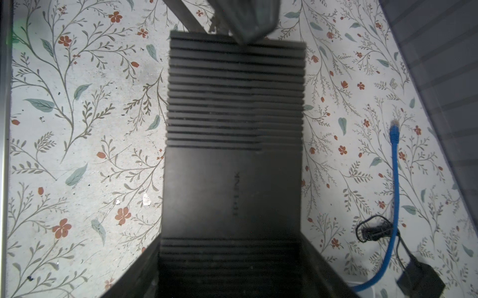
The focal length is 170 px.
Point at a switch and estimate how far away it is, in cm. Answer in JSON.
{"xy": [233, 123], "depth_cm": 7.7}
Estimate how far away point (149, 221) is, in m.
0.214
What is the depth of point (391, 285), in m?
0.261
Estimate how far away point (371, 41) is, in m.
0.372
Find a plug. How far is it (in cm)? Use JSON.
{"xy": [394, 127], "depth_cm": 32.1}
